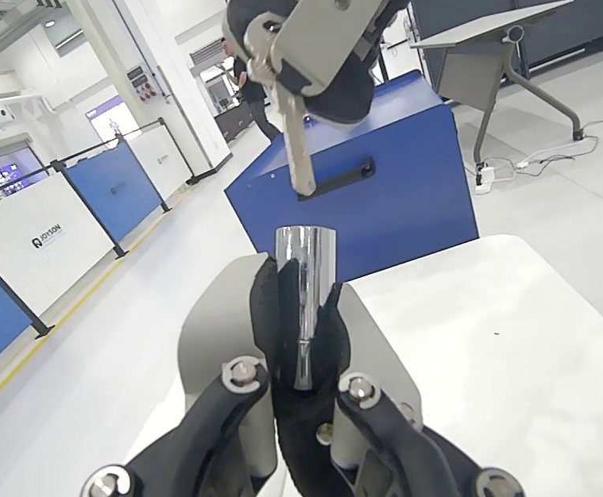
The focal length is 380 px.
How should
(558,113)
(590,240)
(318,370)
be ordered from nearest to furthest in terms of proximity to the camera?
(318,370) < (590,240) < (558,113)

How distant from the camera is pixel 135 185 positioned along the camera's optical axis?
16.913 ft

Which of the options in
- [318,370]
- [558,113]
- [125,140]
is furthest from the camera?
[125,140]

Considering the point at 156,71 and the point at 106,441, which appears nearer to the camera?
the point at 106,441

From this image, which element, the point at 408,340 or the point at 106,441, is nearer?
the point at 408,340

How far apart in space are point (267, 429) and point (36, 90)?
23.246ft

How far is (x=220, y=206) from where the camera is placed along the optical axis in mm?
4555

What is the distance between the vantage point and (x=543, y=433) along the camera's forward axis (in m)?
0.305

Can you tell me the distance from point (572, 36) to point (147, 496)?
4.861m

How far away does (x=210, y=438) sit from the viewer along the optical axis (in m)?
0.073

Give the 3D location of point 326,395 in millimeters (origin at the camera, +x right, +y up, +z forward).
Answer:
(8, -44, 109)

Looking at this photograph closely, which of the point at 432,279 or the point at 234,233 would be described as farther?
the point at 234,233

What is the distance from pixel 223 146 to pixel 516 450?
24.147 feet

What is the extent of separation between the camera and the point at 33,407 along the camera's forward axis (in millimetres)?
2151

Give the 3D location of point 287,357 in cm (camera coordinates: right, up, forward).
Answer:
(-0.4, -3.3, 11.2)

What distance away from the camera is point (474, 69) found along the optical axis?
249.6 centimetres

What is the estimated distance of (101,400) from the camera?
1.888 metres

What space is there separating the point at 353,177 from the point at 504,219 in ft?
5.051

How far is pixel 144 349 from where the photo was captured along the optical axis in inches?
85.85

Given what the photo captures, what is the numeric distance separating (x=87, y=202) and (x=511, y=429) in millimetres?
4896

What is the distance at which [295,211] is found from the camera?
2.319 ft

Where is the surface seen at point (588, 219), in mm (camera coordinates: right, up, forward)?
(1228, 129, 1596)

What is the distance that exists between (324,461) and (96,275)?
4.658 metres
